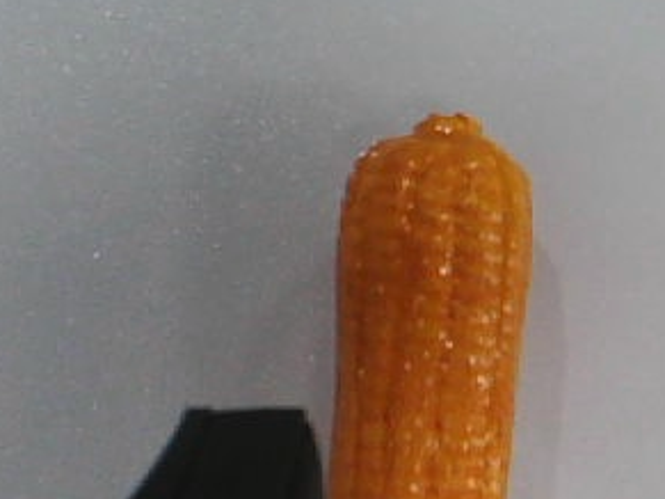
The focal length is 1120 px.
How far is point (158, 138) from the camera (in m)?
0.284
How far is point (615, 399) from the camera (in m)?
0.282
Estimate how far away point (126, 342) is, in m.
0.274
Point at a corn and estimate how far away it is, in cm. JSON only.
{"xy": [437, 202], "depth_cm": 24.3}
